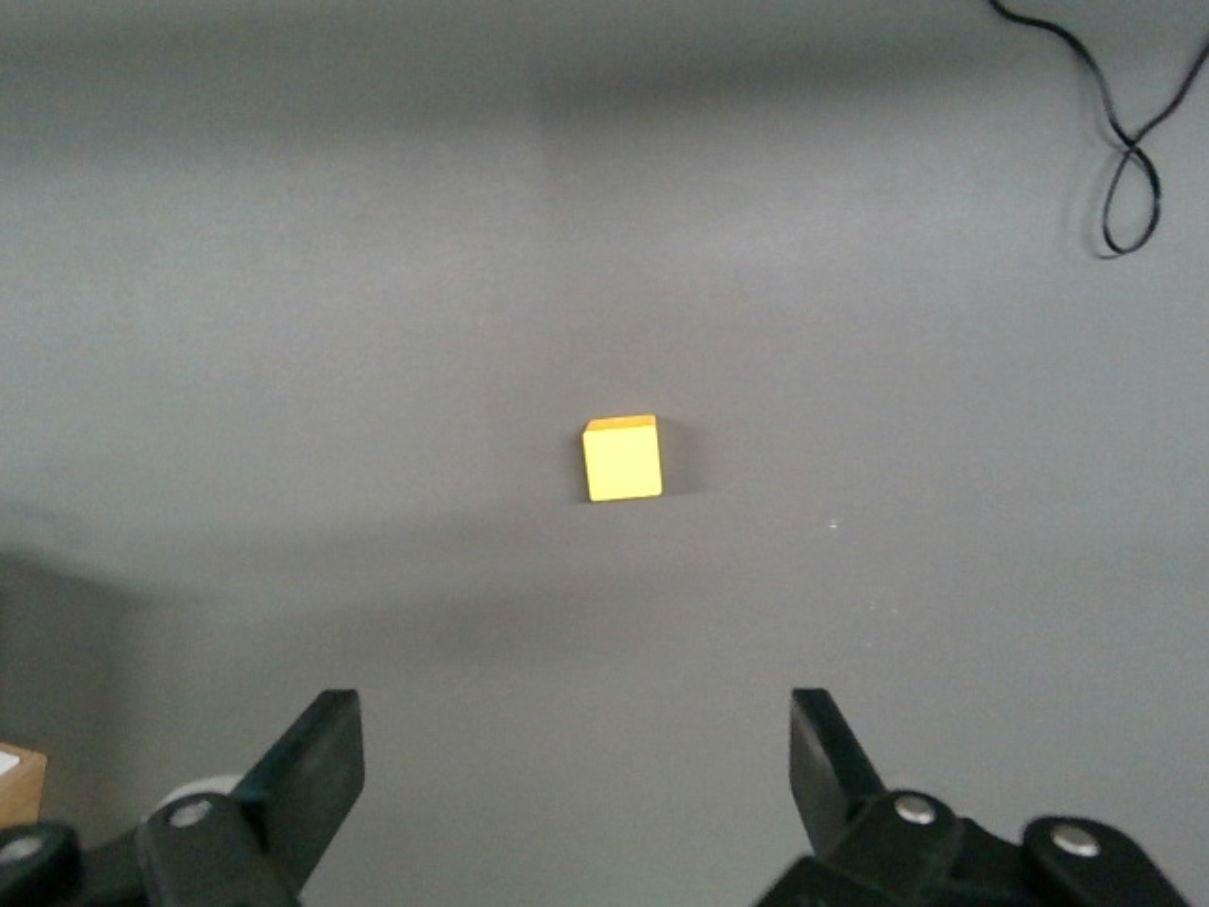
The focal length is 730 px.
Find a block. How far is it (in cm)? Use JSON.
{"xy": [622, 460], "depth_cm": 50.6}
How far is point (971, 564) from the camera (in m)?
0.56
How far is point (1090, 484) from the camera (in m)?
0.55
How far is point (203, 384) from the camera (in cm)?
56.6
